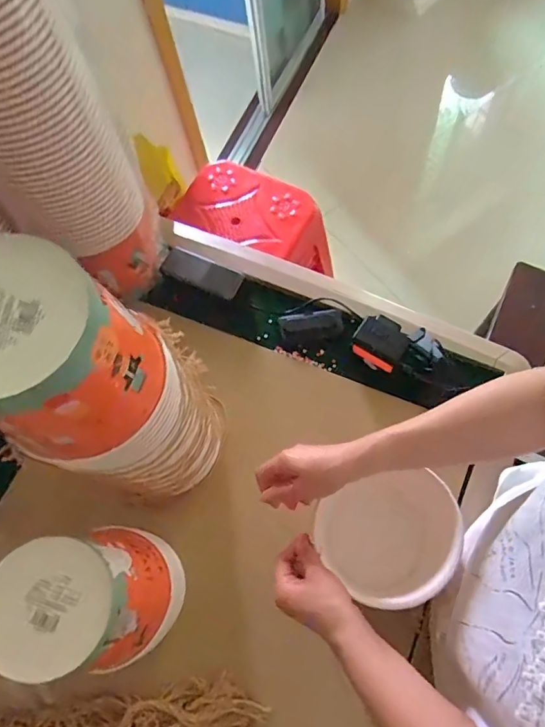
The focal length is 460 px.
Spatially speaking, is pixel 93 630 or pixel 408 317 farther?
pixel 408 317

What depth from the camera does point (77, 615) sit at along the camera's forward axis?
1.477 ft

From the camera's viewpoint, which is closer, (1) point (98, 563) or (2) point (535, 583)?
(2) point (535, 583)

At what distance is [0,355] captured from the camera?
351mm

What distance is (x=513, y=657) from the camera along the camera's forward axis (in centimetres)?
29.9

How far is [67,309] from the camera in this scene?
35.8cm

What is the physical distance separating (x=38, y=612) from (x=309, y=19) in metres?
2.695

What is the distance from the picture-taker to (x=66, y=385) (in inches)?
13.89

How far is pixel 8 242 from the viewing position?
38.0 cm

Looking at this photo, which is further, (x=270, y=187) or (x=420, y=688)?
(x=270, y=187)

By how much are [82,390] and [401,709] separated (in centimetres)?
37.0

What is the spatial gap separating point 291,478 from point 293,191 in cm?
78.1

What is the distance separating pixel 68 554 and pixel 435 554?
1.422 ft

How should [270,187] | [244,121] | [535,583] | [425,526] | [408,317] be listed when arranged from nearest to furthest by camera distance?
1. [535,583]
2. [425,526]
3. [408,317]
4. [270,187]
5. [244,121]

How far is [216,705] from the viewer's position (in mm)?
525

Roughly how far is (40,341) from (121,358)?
0.060m

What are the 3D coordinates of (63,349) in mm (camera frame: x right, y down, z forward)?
(-145, -8, 348)

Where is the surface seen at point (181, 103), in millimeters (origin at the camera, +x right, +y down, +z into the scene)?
(-244, -724, 1424)

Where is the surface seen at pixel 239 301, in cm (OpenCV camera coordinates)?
(-4.9, -9.6, 75.9)

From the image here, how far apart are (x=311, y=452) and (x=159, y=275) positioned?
43.2 cm

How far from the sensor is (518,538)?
1.161ft

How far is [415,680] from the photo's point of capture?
1.218ft

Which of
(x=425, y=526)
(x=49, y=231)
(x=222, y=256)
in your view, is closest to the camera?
(x=425, y=526)
